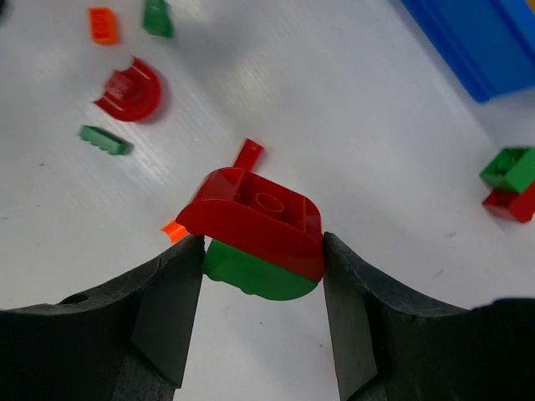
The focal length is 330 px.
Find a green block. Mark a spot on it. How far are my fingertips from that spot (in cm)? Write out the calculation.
Where the fingertips would meet: pixel (262, 239), depth ~ 14.9 cm
Green block: pixel (259, 277), depth ~ 13.6 cm
Forward = object depth - fingertip depth = 13.6 - 14.9 = -1.3 cm
Right of the fingertips ~ -0.1 cm
Down from the fingertips ~ 1.4 cm
Distance = sqrt(forward**2 + right**2 + down**2) = sqrt((-1.3)**2 + (-0.1)**2 + 1.4**2) = 1.9 cm
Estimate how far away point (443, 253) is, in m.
0.287
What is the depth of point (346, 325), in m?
0.094
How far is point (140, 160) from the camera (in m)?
0.273
